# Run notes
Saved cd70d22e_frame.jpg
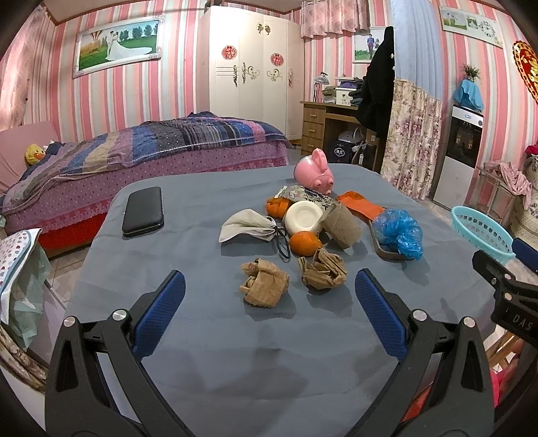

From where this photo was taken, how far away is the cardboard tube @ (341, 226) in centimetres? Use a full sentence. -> The cardboard tube @ (341, 226) is at a depth of 27.5 cm.
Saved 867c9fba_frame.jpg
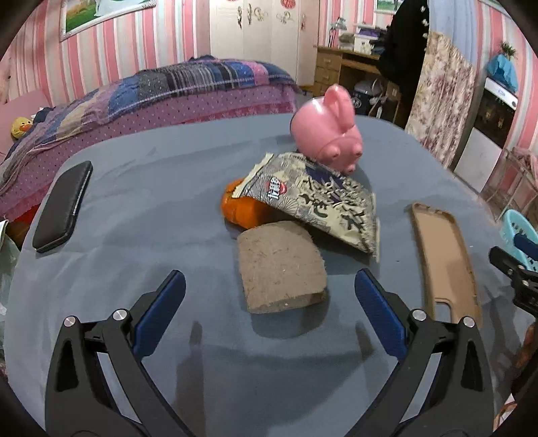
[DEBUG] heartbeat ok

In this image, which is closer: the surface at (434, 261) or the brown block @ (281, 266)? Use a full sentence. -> Looking at the surface at (434, 261) and the brown block @ (281, 266), what sits nearer the lens is the brown block @ (281, 266).
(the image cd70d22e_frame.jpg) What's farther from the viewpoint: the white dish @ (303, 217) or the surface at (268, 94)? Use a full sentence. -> Comparing how far the white dish @ (303, 217) and the surface at (268, 94) are from the camera, the farther is the surface at (268, 94).
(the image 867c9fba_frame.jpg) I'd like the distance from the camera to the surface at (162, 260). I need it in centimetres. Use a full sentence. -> The surface at (162, 260) has a depth from the camera of 14.6 cm.
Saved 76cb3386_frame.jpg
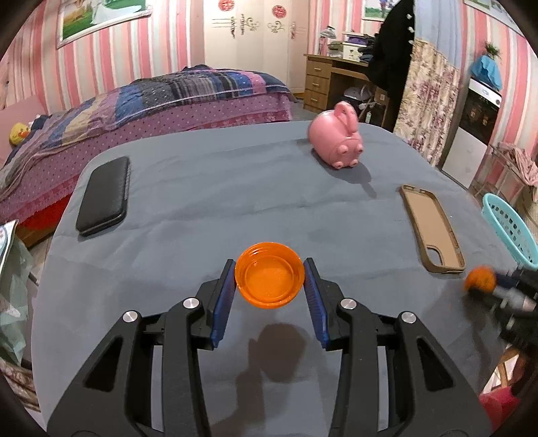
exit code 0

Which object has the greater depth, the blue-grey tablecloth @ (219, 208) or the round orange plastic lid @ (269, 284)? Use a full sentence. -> Comparing the round orange plastic lid @ (269, 284) and the blue-grey tablecloth @ (219, 208), the more distant object is the blue-grey tablecloth.
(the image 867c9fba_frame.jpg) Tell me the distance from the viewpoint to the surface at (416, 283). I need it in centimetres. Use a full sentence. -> The surface at (416, 283) appears at a camera distance of 13.4 cm.
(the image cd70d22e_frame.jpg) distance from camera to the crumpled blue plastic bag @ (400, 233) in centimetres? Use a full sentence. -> Looking through the camera, the crumpled blue plastic bag @ (400, 233) is about 26.2 cm away.
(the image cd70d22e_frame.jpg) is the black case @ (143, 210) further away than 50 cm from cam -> no
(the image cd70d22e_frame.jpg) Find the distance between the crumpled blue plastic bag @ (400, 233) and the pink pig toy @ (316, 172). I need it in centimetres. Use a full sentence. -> Between the crumpled blue plastic bag @ (400, 233) and the pink pig toy @ (316, 172), the distance is 20.8 cm.
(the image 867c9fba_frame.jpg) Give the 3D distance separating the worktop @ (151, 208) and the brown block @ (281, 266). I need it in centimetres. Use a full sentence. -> The distance from the worktop @ (151, 208) to the brown block @ (281, 266) is 14.2 cm.
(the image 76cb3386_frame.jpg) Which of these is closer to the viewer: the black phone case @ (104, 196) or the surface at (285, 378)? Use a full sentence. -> The nearer to the camera, of the black phone case @ (104, 196) and the surface at (285, 378), is the surface at (285, 378).
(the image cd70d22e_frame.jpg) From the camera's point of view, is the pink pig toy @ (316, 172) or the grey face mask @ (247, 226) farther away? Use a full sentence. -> Between the grey face mask @ (247, 226) and the pink pig toy @ (316, 172), the more distant from the lens is the pink pig toy.
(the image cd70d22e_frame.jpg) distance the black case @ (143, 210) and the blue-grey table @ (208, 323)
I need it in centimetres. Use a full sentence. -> The black case @ (143, 210) and the blue-grey table @ (208, 323) sit about 25.8 cm from each other.
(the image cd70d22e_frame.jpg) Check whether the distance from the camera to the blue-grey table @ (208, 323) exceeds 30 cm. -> no
